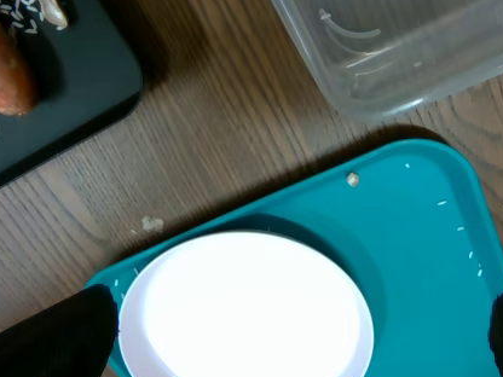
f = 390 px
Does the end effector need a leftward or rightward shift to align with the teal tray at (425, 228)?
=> Right.
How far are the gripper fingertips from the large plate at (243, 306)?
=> 21.7 cm.
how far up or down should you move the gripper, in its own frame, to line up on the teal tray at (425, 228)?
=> Down by 9.2 cm.
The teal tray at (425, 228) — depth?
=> 28.5 cm.
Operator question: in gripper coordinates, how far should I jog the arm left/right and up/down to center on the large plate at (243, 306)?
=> Left by 4.7 cm / down by 15.0 cm.
